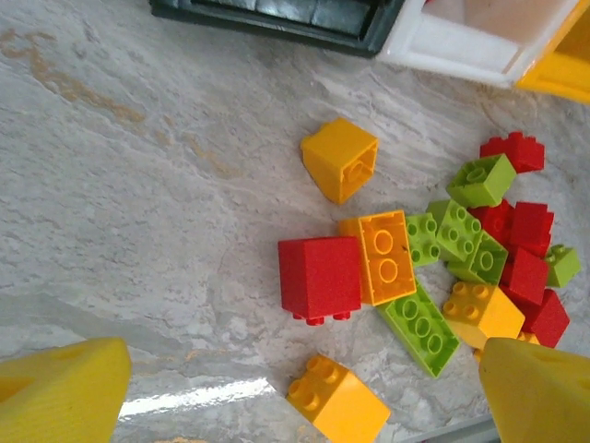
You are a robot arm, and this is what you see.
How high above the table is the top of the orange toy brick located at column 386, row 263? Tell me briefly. It reaches 3.2 cm.
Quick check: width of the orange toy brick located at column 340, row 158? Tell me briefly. I'd say 4.0 cm.
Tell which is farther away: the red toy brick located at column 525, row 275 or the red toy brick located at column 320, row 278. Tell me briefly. My answer is the red toy brick located at column 525, row 275.
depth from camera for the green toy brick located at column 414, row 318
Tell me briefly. Roughly 23.2 cm from the viewpoint.
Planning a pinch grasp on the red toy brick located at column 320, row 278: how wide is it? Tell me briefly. 4.2 cm
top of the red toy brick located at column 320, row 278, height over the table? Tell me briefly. It reaches 3.2 cm.
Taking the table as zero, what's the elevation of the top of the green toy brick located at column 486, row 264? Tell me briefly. It reaches 2.3 cm.
